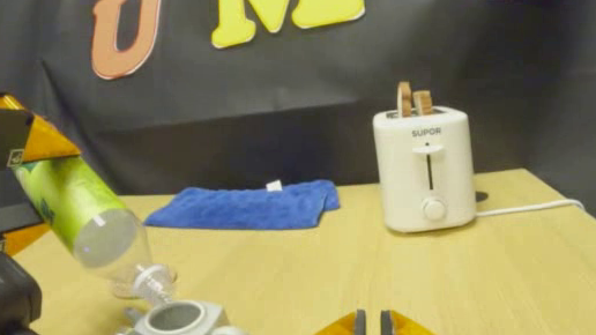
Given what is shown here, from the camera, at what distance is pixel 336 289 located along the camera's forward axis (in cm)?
34.6

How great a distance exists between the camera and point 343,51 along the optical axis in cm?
65.0

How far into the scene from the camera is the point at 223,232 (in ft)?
1.854

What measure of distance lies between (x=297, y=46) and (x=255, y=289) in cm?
52.1

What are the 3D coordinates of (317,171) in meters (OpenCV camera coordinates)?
(0.038, 0.009, 0.740)

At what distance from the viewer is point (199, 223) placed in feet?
1.975

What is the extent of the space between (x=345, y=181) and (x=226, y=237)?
11.36 inches

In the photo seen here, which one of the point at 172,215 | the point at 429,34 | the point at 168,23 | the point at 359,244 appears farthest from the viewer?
the point at 168,23

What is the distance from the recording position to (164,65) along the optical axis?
32.40 inches

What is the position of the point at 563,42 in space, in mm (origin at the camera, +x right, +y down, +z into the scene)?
(435, -244, 468)

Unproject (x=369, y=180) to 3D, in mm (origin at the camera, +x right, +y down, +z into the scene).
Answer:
(137, 30, 709)

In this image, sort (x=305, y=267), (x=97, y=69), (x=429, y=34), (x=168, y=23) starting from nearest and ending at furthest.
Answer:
(x=305, y=267), (x=429, y=34), (x=168, y=23), (x=97, y=69)

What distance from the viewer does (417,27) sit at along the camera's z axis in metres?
0.573

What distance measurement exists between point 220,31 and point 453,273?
70.5cm

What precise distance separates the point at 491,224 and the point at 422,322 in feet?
0.743

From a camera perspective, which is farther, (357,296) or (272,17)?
(272,17)

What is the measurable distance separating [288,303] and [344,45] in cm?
51.9

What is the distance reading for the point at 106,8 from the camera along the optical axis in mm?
897

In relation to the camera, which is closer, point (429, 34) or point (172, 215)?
point (429, 34)

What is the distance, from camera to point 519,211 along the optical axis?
1.418ft

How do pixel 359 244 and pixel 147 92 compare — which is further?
pixel 147 92

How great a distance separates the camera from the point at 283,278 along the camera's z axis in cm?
38.7

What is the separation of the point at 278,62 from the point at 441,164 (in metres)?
0.432
